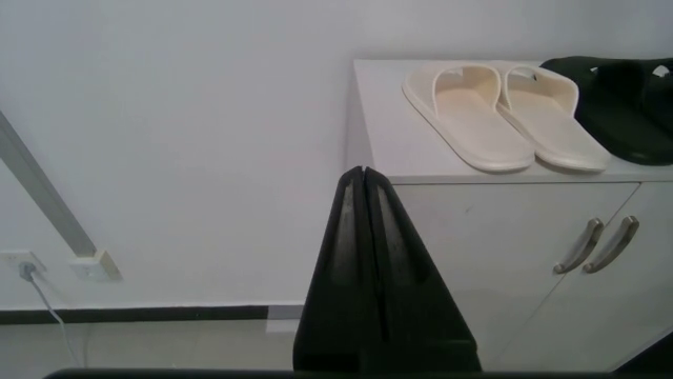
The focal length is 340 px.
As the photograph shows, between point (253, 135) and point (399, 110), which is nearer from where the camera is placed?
point (399, 110)

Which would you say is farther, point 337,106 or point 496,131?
point 337,106

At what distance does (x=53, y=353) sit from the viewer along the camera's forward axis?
965 mm

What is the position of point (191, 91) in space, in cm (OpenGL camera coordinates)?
(-24.7, 18.0, -59.1)

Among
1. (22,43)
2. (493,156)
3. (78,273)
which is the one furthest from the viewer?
(78,273)

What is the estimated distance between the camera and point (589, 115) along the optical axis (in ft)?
1.340

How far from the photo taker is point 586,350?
2.168 feet

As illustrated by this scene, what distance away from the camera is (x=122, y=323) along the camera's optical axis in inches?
40.48

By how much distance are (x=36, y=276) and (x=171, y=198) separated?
1.626 ft

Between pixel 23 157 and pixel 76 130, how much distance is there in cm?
12.9

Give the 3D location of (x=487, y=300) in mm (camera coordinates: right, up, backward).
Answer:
(232, -161, -510)

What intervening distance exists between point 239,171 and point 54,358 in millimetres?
828

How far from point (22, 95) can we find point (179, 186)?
0.962ft

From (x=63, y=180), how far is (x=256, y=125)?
423mm

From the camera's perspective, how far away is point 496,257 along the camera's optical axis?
1.418 feet

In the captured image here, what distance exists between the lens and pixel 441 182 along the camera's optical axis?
1.109ft

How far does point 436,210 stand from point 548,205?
0.428ft

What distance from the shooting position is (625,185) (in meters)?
0.366

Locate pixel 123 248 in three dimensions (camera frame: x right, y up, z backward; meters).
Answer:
(-0.516, -0.135, -0.831)

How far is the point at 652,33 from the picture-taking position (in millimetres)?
591

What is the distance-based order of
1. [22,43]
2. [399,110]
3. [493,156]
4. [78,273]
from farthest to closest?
[78,273] > [22,43] > [399,110] > [493,156]

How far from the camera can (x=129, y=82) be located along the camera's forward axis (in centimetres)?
57.4
